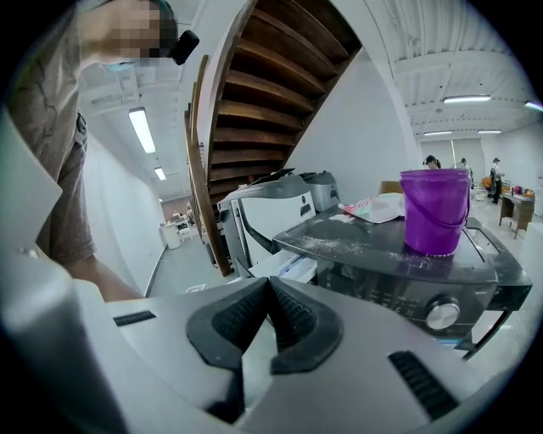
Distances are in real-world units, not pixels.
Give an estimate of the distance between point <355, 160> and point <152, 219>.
Looks like 4.61 m.

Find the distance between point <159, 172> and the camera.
Point <159, 172> sits about 2.65 m away.

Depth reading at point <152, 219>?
I'd say 2.83 m.

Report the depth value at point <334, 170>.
Its depth is about 1.39 m.

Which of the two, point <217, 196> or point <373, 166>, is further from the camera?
I think point <217, 196>.

